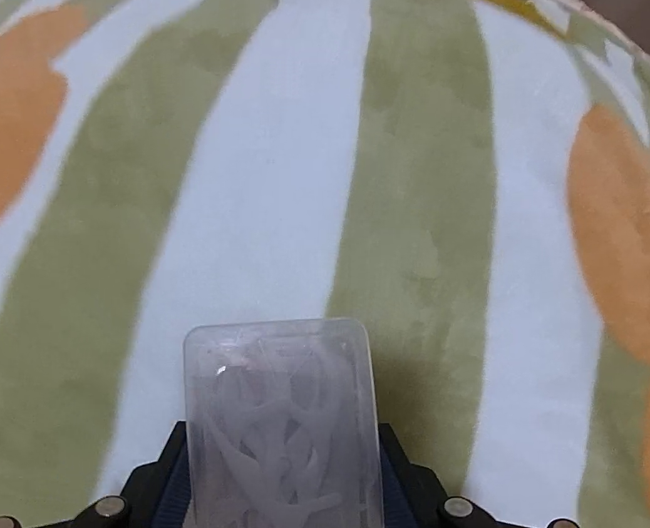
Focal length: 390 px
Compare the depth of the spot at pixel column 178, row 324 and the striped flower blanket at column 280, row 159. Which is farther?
striped flower blanket at column 280, row 159
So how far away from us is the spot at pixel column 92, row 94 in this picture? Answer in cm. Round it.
18
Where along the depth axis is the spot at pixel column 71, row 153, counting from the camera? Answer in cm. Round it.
16
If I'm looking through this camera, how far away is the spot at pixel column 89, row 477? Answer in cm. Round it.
11
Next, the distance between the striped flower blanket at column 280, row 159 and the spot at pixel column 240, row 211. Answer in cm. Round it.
3
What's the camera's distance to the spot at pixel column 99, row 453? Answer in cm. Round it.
11
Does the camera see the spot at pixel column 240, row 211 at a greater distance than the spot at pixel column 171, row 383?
Yes.
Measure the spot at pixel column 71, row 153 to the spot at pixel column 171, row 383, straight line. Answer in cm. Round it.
13
